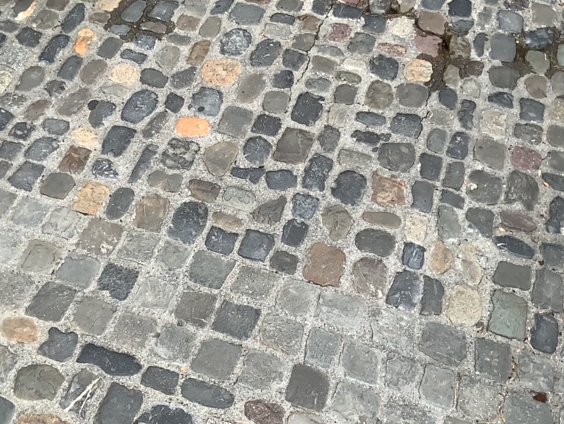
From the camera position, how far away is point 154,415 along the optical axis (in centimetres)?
139

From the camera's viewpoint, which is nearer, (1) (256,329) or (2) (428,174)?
(1) (256,329)

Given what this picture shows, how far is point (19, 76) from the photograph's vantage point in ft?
6.52

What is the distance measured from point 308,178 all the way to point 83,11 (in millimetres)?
1018

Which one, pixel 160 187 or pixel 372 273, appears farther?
pixel 160 187

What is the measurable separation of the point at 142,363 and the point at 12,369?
29 cm

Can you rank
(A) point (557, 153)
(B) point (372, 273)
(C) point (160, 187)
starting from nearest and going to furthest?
(B) point (372, 273) < (C) point (160, 187) < (A) point (557, 153)

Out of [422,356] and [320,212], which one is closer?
[422,356]

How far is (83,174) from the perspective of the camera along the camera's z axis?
5.84 feet

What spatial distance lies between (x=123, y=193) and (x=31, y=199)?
248 mm

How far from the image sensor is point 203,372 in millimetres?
1465

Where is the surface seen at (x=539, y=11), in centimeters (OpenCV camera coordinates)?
(88, -69, 233)

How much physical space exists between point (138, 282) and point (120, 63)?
80 centimetres

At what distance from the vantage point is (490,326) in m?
1.59

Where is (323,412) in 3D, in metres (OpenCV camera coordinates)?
(0.09, 0.44, 1.43)

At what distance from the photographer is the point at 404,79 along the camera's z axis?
6.83 ft

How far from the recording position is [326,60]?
2110 mm

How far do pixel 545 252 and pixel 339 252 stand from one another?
53 centimetres

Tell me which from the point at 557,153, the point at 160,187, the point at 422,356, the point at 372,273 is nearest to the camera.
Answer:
the point at 422,356

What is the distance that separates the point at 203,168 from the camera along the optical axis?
181 cm

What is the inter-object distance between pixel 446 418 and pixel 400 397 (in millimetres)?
106

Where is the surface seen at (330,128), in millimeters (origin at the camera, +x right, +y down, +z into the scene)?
(139, -242, 1929)

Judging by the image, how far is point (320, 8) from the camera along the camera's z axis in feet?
7.45
